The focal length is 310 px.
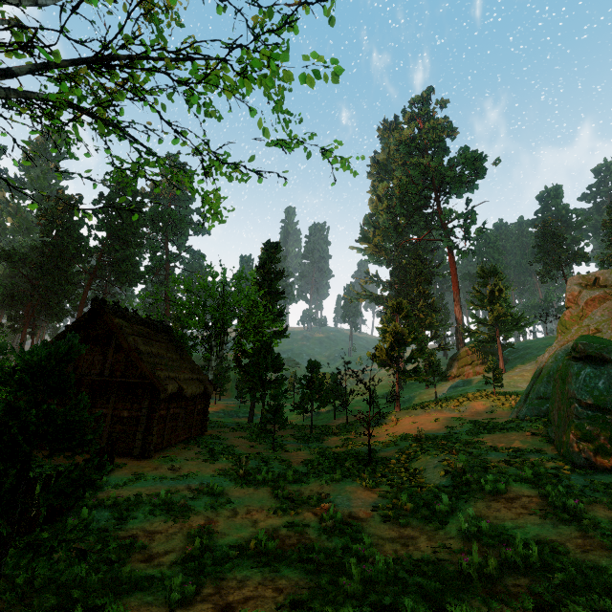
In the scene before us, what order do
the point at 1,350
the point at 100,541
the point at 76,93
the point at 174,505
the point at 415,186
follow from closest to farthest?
the point at 76,93, the point at 100,541, the point at 174,505, the point at 1,350, the point at 415,186

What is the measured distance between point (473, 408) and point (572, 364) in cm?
1412

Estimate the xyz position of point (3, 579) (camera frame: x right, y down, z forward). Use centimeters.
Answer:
(-506, 456, 511)

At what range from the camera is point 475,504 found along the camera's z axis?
888 centimetres

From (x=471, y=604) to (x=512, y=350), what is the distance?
63.0m

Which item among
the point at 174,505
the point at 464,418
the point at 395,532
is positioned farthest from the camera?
the point at 464,418

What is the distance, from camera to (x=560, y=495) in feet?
26.1

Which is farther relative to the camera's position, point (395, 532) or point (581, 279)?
point (581, 279)

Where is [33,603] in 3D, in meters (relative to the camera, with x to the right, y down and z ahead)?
(-3.86, 4.23, 4.34)

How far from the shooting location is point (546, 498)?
848cm

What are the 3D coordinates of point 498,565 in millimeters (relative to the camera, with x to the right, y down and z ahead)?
(3387, 4564, 5379)

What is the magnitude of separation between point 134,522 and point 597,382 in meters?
16.7

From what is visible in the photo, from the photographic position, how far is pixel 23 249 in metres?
71.8

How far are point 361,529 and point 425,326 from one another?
4853 cm

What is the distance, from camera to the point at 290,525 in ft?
28.5

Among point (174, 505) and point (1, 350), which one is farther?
point (1, 350)

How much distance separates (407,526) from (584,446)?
7.96 m

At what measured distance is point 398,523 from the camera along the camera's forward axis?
9023 millimetres

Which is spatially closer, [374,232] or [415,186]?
[415,186]

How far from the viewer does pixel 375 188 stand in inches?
2972

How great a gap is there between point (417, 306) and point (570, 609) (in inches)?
2281

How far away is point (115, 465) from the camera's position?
43.8 feet

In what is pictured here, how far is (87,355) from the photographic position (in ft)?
56.0
